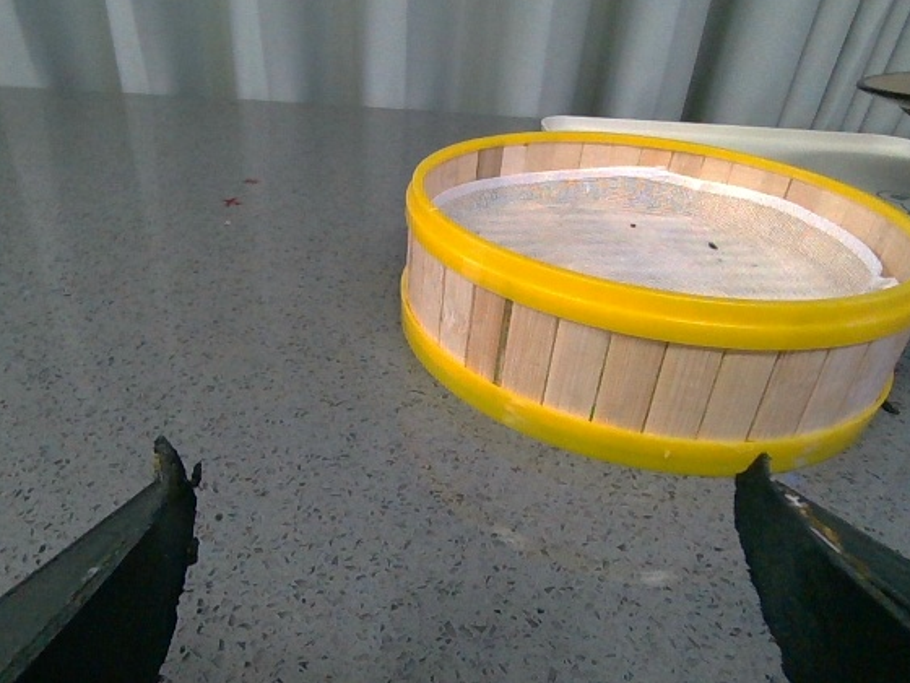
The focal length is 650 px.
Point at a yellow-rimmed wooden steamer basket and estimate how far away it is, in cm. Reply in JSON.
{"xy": [637, 374], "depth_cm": 21.0}
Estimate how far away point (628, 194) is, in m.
0.382
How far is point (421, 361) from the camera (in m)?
0.276
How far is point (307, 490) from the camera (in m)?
0.211
